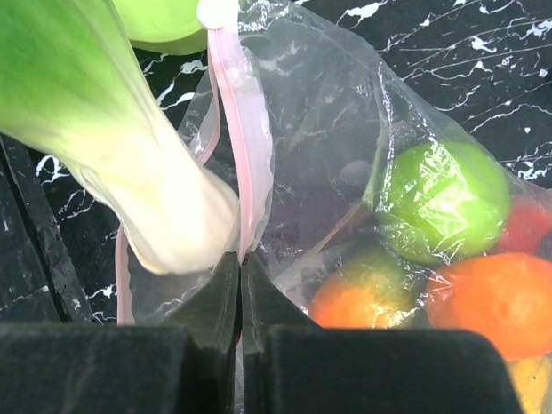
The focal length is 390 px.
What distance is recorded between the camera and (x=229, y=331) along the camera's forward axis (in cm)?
7.3

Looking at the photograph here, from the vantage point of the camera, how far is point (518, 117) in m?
0.33

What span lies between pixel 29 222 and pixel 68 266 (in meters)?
0.06

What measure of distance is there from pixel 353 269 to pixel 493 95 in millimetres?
193

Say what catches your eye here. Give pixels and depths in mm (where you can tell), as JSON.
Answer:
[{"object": "clear zip-top bag", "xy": [330, 161]}, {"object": "green round fruit", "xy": [441, 201], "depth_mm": 247}]

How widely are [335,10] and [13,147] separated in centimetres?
33.9

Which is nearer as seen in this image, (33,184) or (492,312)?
(492,312)

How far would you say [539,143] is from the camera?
12.99 inches

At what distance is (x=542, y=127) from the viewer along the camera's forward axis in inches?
13.01

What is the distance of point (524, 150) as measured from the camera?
0.33 metres

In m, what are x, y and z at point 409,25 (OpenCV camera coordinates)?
(0.115, -0.158, 0.344)

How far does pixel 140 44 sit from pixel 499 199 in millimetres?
278

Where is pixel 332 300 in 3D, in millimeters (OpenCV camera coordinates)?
(40, 67, 277)

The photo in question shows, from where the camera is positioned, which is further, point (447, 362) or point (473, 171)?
point (473, 171)

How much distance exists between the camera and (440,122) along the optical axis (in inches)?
12.89

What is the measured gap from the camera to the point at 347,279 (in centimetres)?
28.4

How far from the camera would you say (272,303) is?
9.2 cm
